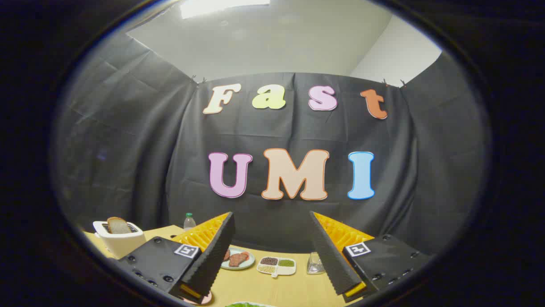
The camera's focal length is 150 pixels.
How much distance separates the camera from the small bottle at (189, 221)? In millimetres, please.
513 millimetres, roughly.
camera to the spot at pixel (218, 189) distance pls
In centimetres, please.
The spot at pixel (218, 189) sits about 77.5 centimetres away.
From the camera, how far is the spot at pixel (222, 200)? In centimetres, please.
Roughly 75.9 centimetres from the viewpoint.
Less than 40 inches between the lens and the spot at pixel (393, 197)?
yes
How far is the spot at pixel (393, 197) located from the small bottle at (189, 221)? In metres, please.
Roughly 1.030 metres in a straight line.
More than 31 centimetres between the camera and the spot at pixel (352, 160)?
yes
